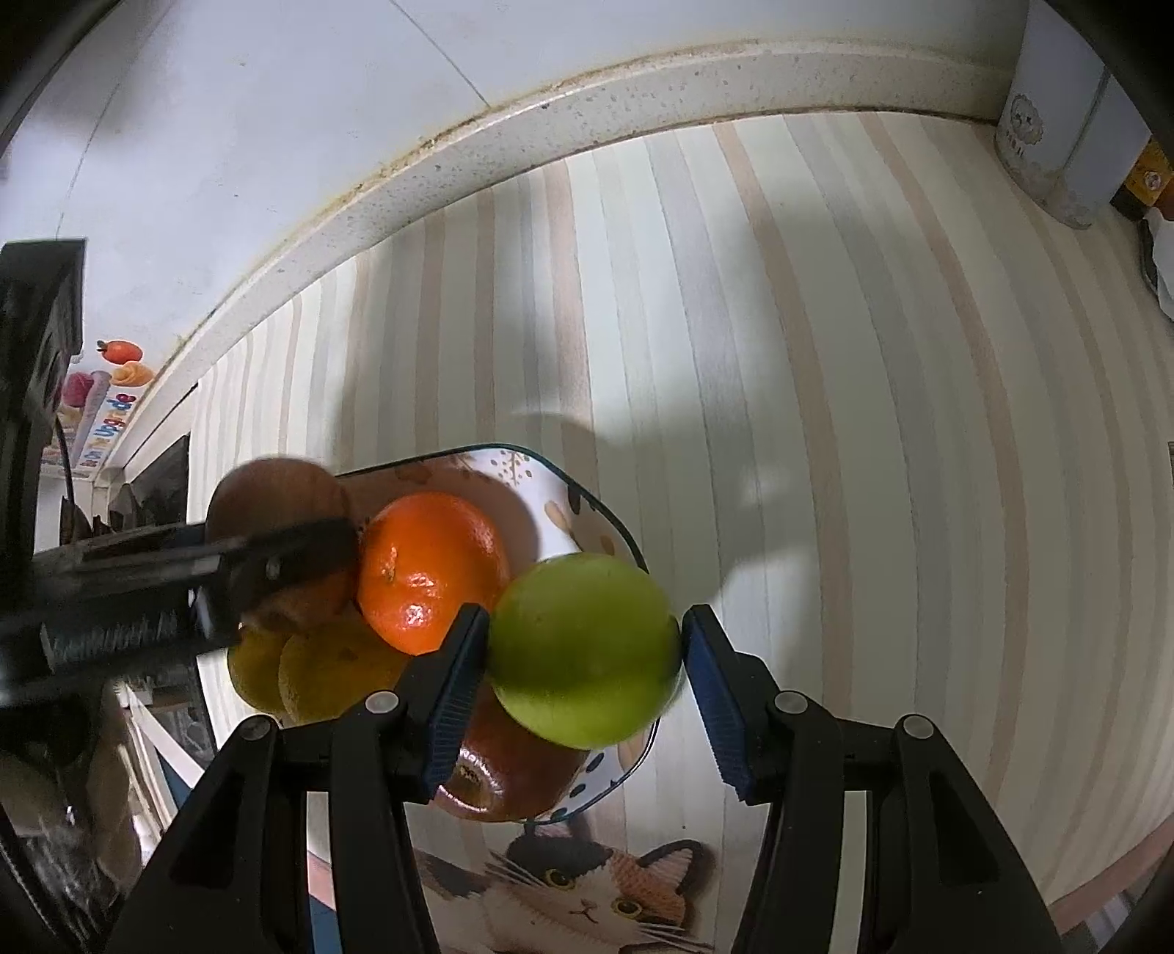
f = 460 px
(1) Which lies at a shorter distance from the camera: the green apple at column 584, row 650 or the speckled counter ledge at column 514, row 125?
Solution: green apple
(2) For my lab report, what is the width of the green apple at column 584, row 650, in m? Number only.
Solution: 0.046
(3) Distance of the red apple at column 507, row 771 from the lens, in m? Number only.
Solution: 0.121
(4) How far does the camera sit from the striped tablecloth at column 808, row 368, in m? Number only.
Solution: 0.157
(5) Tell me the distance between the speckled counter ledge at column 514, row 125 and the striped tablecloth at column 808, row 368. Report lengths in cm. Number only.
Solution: 19.4
